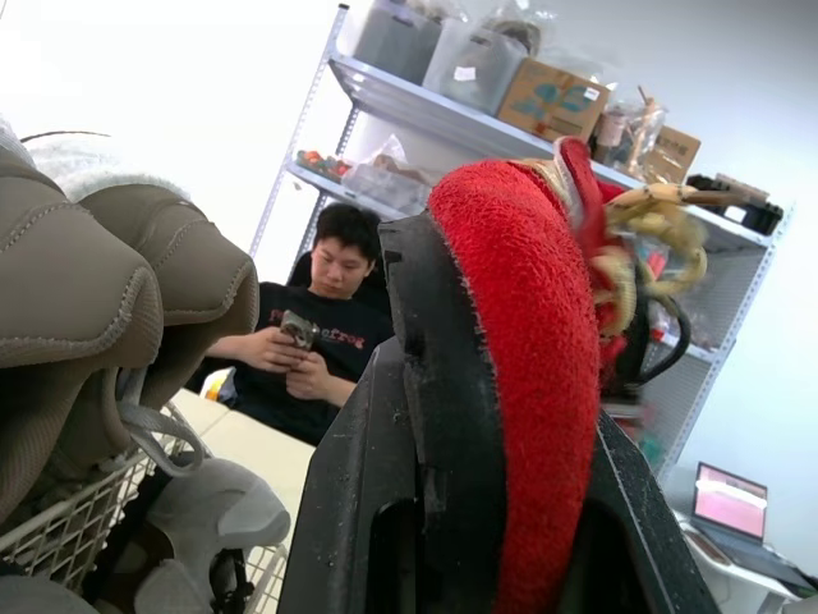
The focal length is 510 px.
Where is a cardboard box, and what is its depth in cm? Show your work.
Location: (550, 102)
Edge pixels: (539, 135), (567, 73)
Size in pixels = √((567 - 539)² + (135 - 73)²) = 68 px
Actual size ≈ 19.1 cm
Depth = focal length × actual size / size in pixels = 510 × 19.1 / 68 = 143.2 cm
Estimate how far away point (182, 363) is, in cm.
21.3
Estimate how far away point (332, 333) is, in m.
1.275
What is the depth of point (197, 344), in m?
0.208
